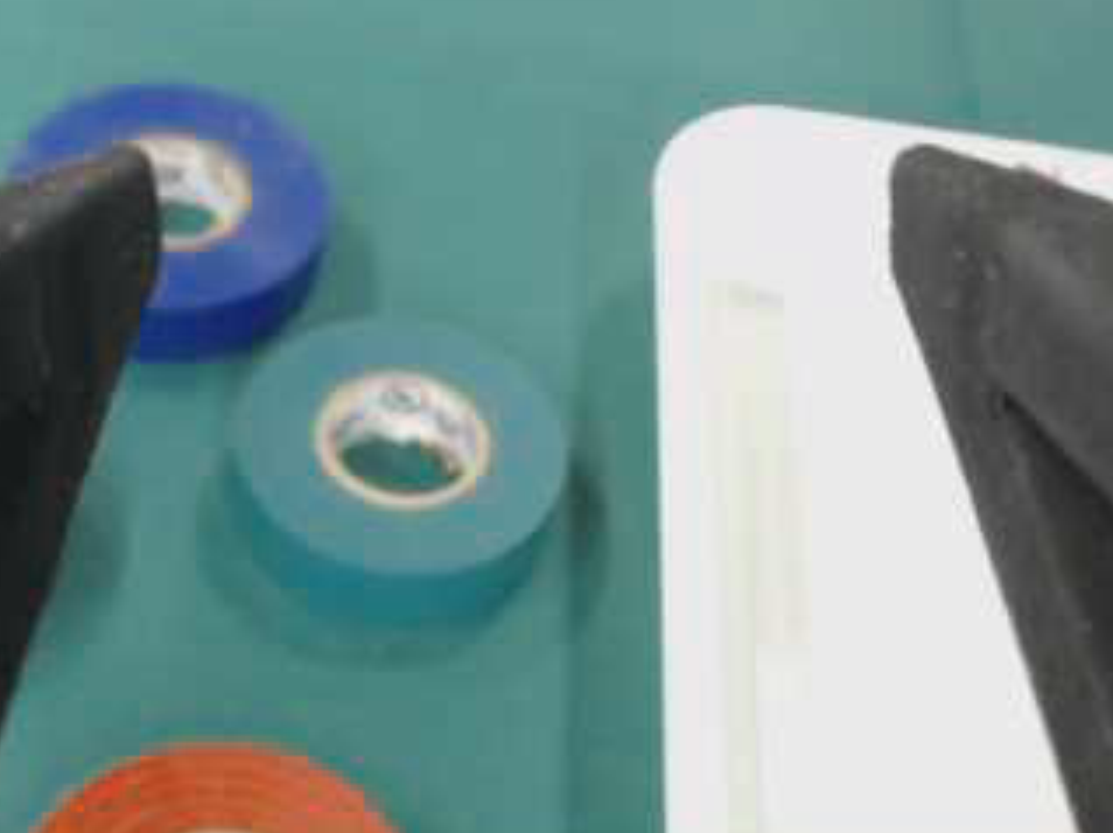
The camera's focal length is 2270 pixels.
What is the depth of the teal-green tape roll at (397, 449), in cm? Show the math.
Physical size ≈ 6.8 cm
Edge pixels: (235, 417), (547, 521)
Size in the image = √((547 − 235)² + (521 − 417)²) = 329 px
Depth = focal length × physical size ÷ size in the image = 2270 × 6.8 ÷ 329 = 46.9 cm
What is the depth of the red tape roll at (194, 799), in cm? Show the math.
Physical size ≈ 5.4 cm
Edge pixels: (60, 805), (368, 802)
Size in the image = √((368 − 60)² + (805 − 802)²) = 308 px
Depth = focal length × physical size ÷ size in the image = 2270 × 5.4 ÷ 308 = 39.8 cm
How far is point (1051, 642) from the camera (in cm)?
12.7
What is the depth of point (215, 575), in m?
0.46
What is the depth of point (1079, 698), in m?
0.12
